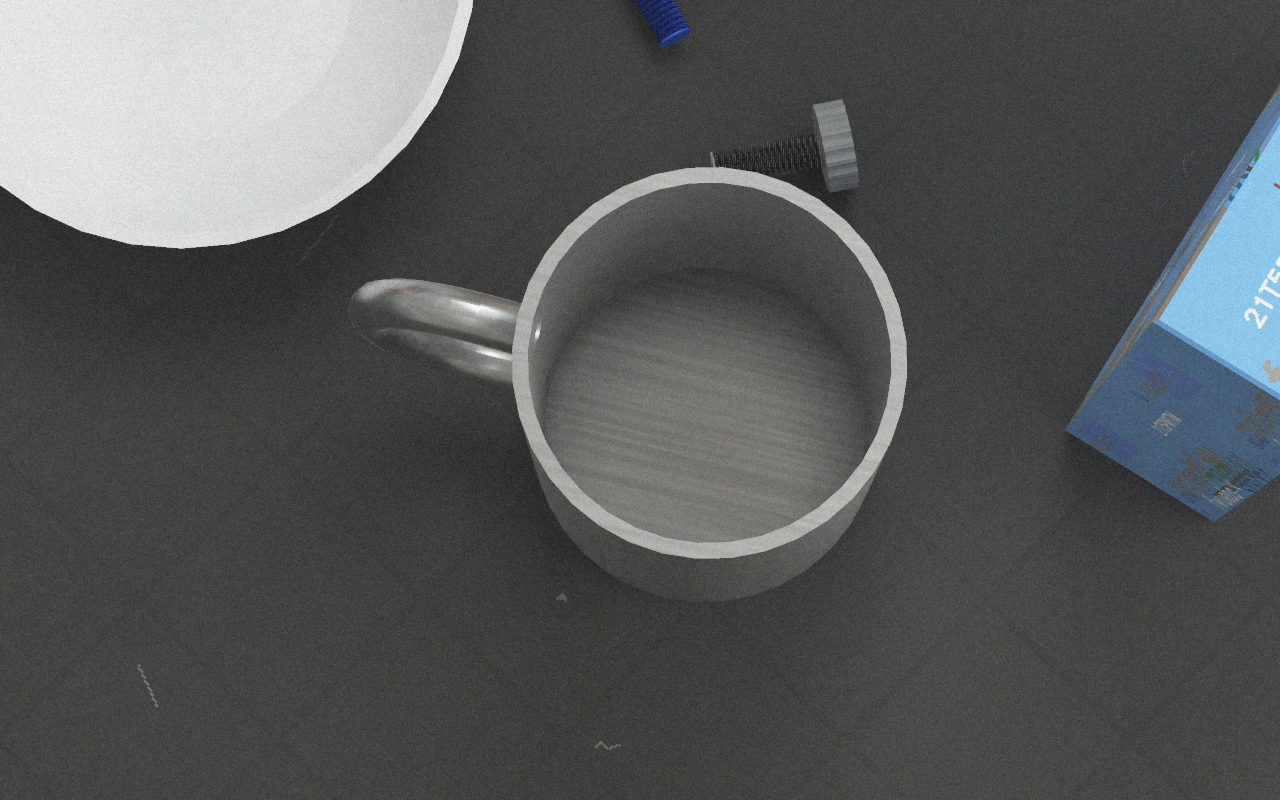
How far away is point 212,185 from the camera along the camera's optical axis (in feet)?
2.89

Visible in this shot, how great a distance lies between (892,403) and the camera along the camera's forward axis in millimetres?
777

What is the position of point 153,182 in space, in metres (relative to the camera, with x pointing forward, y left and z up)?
(0.880, 0.104, 0.046)

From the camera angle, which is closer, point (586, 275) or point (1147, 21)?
point (586, 275)

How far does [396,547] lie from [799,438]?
8.9 centimetres

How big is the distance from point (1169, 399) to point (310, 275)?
205mm

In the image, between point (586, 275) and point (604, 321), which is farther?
point (604, 321)

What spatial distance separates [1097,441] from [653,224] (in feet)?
0.38

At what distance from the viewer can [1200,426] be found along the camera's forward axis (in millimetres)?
788

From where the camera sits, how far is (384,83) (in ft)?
2.89

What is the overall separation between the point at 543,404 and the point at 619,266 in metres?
0.04

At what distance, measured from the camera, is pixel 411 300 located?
797 millimetres

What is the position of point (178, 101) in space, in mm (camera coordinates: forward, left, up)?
(891, 100, 64)

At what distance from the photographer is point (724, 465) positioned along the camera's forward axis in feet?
2.89

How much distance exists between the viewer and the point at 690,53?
89.6 cm

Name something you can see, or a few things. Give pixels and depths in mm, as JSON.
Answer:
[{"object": "mug", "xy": [684, 376], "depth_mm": 883}]

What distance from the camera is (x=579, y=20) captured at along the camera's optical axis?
35.31 inches
